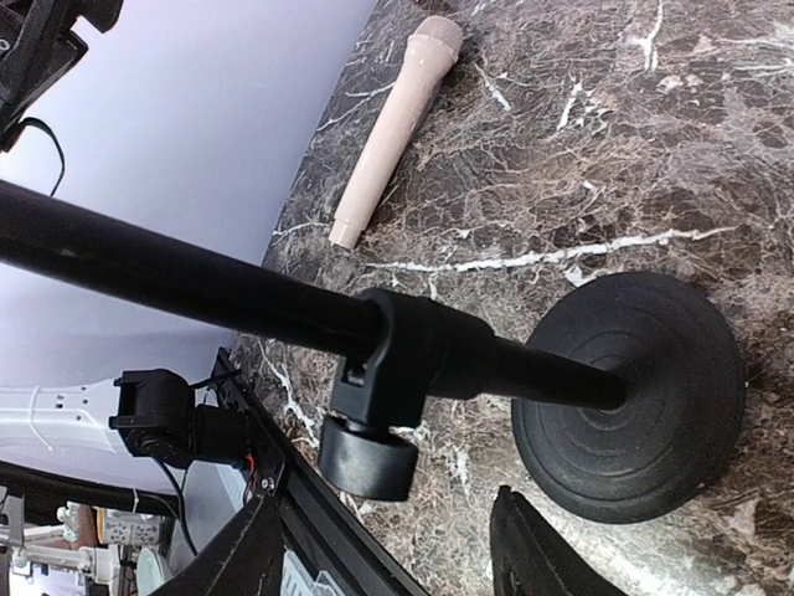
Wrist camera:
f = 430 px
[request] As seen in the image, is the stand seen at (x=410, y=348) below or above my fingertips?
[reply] Above.
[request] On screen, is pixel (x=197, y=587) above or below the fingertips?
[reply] Below.
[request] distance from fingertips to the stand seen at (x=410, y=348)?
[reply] About 4.4 cm.
